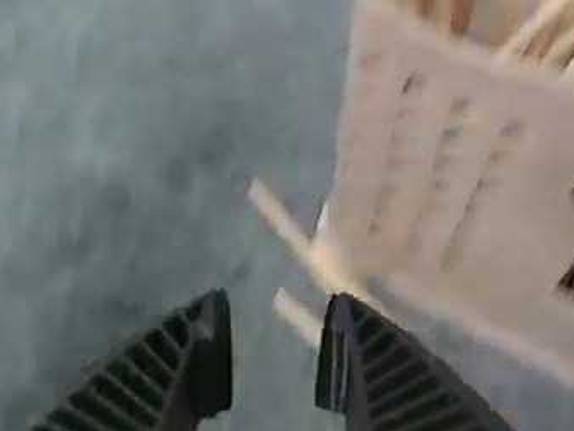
1. am i right that the point at [96, 14] is further from camera than the point at [277, 327]
yes
2. How far is the point at [96, 14] to the point at [277, 327]? Tell me briefly.
Just about 0.22m.
3. Estimate depth: the point at [258, 11]. Answer in a sentence.
It's about 0.44m away.
